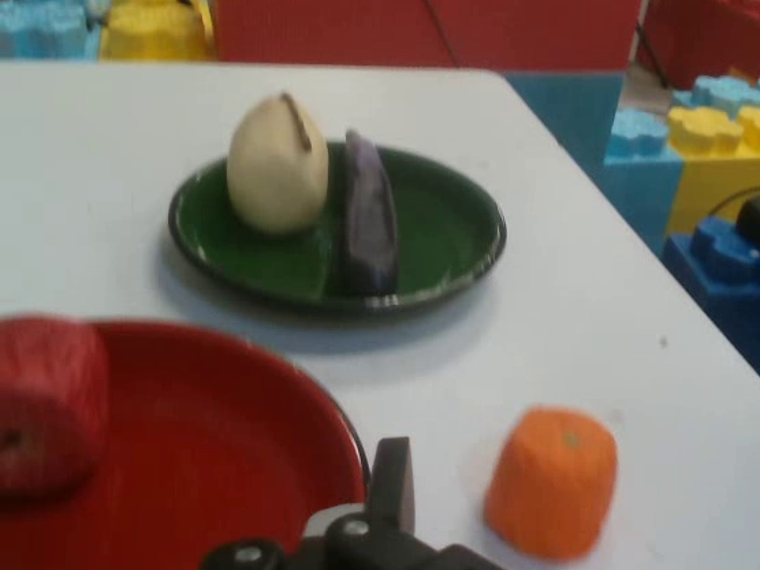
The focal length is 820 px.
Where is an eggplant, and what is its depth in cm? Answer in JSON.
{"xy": [369, 222], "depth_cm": 54.0}
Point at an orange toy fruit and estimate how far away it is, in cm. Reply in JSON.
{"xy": [551, 490], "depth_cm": 36.3}
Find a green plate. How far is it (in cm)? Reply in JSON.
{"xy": [451, 223], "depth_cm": 60.8}
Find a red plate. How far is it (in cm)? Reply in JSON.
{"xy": [233, 447], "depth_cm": 40.6}
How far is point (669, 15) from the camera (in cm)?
271.7
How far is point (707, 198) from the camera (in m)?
1.45
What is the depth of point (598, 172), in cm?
135.0
